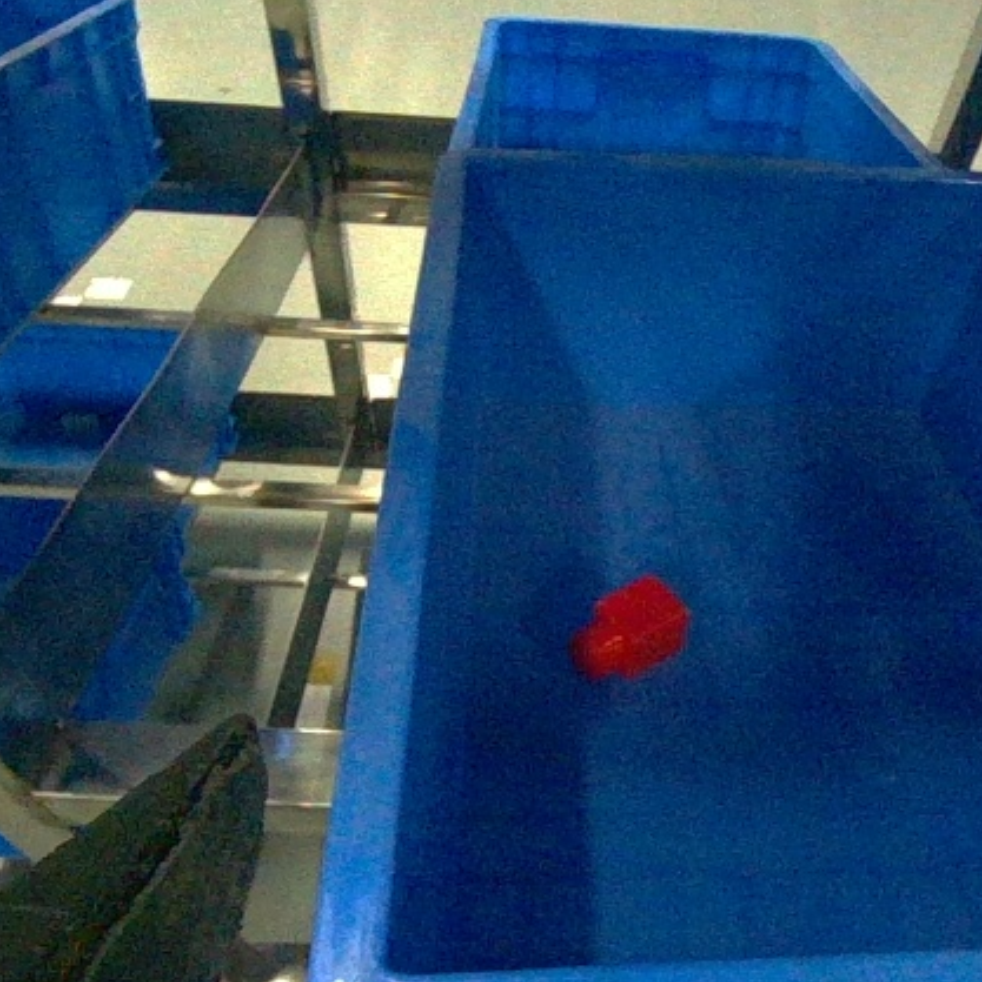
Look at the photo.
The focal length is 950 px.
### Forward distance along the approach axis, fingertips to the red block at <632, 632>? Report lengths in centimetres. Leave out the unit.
30.2

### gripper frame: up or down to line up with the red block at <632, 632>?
down

